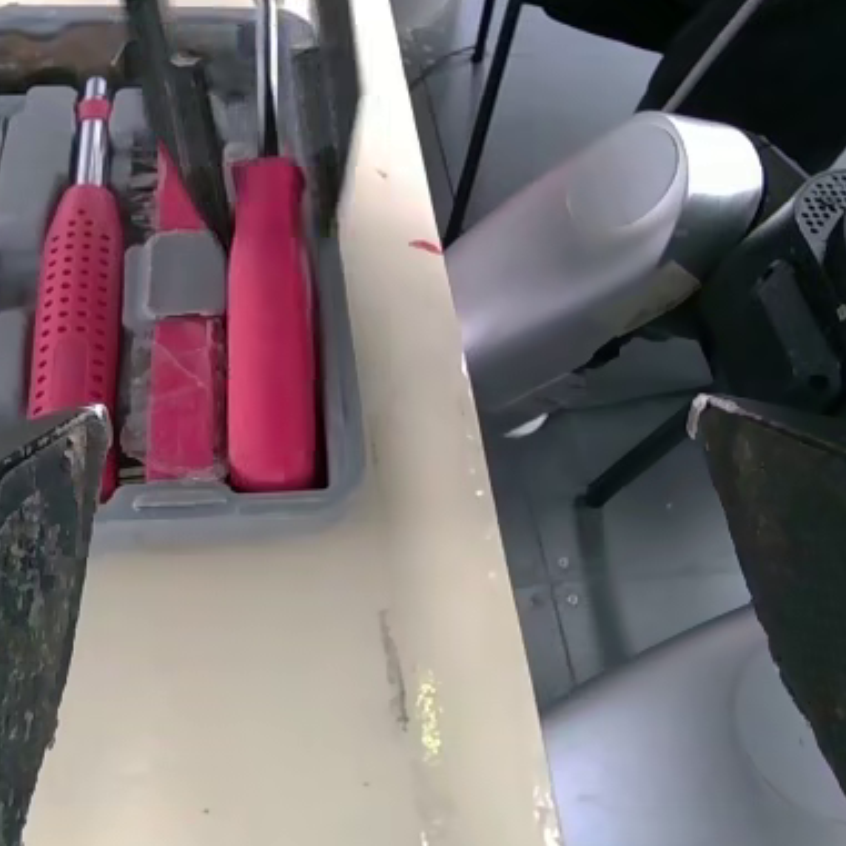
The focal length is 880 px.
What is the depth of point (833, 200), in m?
0.31
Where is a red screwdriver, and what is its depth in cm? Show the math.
Position in the image: (81, 267)
Endpoints: (46, 246), (123, 251)
Apparent span = √((123 − 46)² + (251 − 246)²) = 77 px
Actual span ≈ 2.1 cm
Depth = focal length × actual span / apparent span = 880 × 2.1 / 77 = 24.0 cm
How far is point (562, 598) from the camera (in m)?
0.93
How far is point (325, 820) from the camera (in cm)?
17.9
